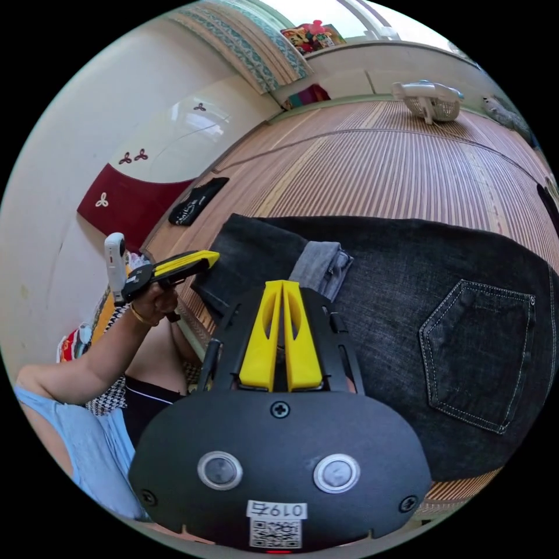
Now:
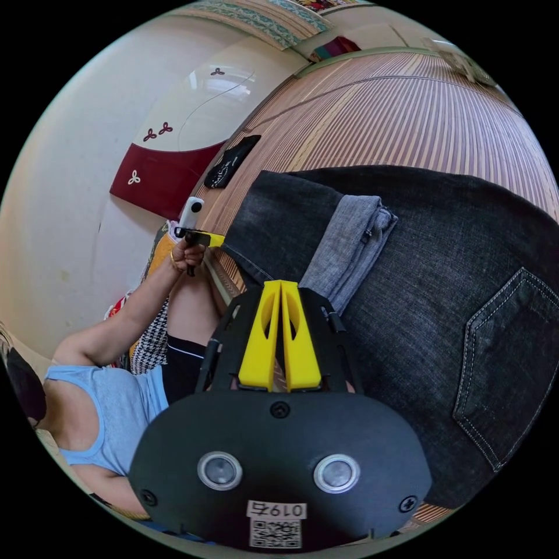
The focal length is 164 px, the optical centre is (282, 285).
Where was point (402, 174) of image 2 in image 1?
[355, 222]
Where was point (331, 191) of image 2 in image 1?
[297, 237]
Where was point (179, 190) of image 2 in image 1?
[142, 221]
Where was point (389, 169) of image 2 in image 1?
[346, 219]
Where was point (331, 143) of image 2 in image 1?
[295, 194]
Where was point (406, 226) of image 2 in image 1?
[360, 264]
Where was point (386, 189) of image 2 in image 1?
[343, 236]
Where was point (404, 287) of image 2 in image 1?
[363, 312]
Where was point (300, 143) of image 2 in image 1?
[267, 191]
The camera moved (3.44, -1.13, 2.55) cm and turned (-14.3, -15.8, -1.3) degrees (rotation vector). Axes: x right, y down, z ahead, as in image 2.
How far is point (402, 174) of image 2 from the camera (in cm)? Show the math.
Same point in image 1: (355, 222)
Lens distortion: too large to triangulate
Estimated depth: about 17.4 cm
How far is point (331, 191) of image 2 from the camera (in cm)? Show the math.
Same point in image 1: (297, 237)
Lens distortion: too large to triangulate
Estimated depth: about 25.1 cm
